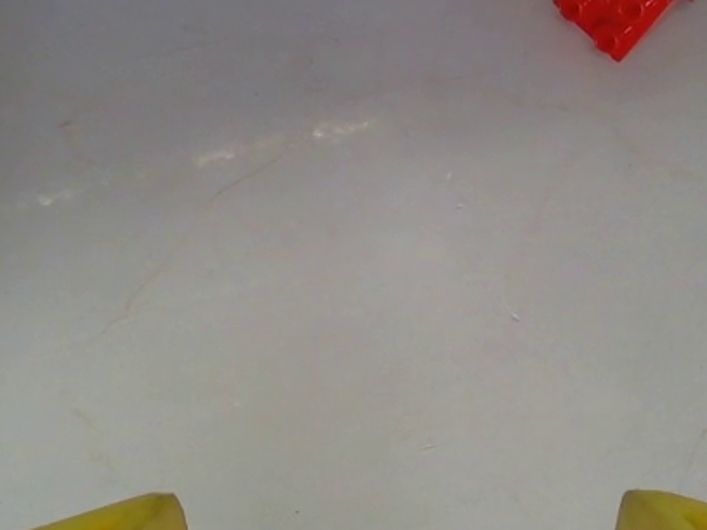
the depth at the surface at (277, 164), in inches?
That's 7.7 in.
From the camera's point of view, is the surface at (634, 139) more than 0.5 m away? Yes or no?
no
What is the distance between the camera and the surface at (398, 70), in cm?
Roughly 21.2 cm.
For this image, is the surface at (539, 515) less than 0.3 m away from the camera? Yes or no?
yes
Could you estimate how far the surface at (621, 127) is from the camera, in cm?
21.8 cm or so.
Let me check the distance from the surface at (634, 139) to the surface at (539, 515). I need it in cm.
That's roughly 12.2 cm.
